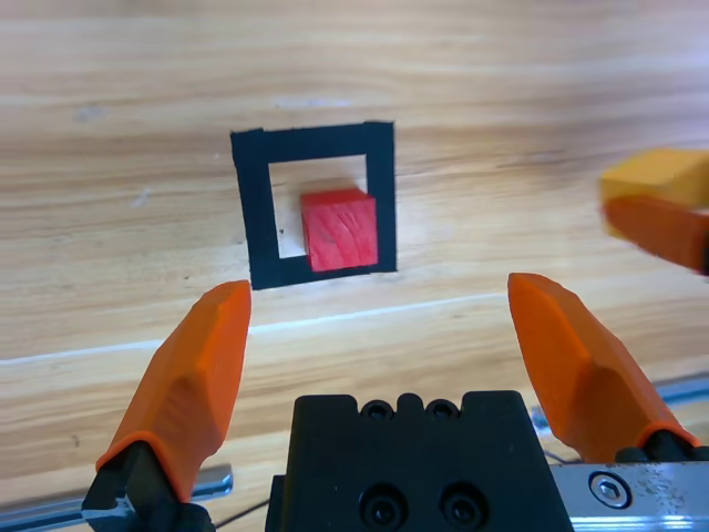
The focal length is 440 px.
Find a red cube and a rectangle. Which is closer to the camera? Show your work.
Red cube: at (340, 231), depth ≈ 25.3 cm
Rectangle: at (252, 212), depth ≈ 28.0 cm
Compare the depths: 25.3 < 28.0
Closer to the camera: red cube
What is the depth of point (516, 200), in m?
0.313
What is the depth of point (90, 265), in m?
0.270
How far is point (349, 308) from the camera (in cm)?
31.4
